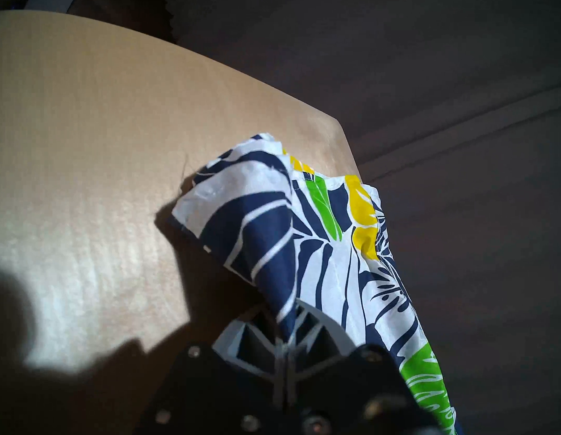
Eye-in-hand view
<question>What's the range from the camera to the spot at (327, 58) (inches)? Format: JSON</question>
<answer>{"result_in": 34.8}</answer>
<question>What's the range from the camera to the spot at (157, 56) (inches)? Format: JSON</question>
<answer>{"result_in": 5.0}</answer>
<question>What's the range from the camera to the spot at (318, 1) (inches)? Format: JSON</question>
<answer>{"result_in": 33.7}</answer>
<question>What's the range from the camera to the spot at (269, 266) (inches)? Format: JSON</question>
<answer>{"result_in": 3.6}</answer>
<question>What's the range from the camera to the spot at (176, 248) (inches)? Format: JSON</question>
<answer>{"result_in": 4.1}</answer>
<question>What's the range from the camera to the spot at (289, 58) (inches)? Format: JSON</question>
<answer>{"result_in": 37.6}</answer>
